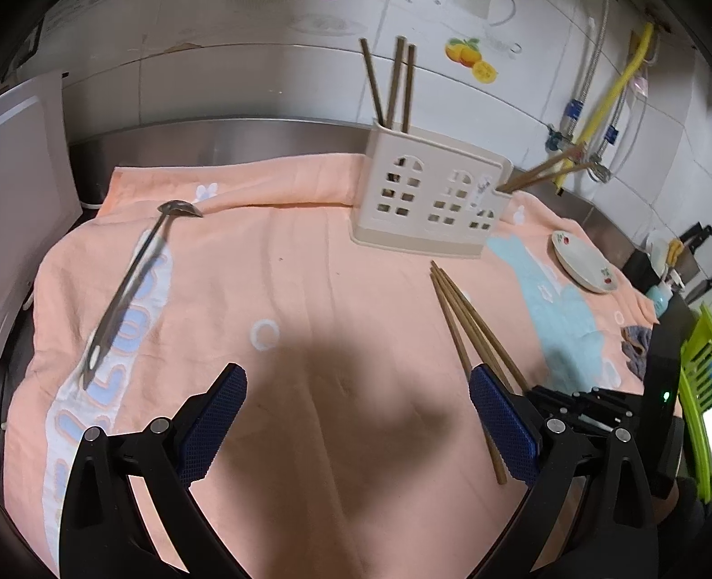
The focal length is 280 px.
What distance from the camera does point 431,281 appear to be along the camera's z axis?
31.4cm

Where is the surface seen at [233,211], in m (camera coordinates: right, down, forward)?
(-0.151, -0.095, 0.311)

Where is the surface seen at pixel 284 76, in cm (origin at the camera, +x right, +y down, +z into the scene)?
(-9.4, -28.1, 27.9)

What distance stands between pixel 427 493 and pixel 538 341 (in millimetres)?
229

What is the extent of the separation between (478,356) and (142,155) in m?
0.498

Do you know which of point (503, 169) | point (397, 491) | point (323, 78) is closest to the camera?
point (397, 491)

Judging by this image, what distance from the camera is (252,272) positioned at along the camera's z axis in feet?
0.861

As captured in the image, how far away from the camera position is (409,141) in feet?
0.796

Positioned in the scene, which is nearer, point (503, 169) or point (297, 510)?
point (297, 510)

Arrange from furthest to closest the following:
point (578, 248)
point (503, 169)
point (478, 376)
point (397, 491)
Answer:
point (578, 248) → point (503, 169) → point (397, 491) → point (478, 376)

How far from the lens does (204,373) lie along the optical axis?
18.1 cm

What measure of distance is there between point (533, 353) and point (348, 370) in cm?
21.5

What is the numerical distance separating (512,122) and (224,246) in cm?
49.3

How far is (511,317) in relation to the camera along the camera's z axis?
301 mm

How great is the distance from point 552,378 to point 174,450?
0.334m

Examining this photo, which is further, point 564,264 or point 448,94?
point 564,264

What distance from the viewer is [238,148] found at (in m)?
0.316

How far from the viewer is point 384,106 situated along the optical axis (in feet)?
1.092

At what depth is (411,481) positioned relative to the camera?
0.518ft

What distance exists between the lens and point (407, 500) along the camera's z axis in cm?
14.8

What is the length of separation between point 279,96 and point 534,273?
47.0cm

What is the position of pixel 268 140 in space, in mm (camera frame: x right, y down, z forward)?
(-117, -198, 319)

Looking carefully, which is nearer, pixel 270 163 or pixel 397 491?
pixel 397 491
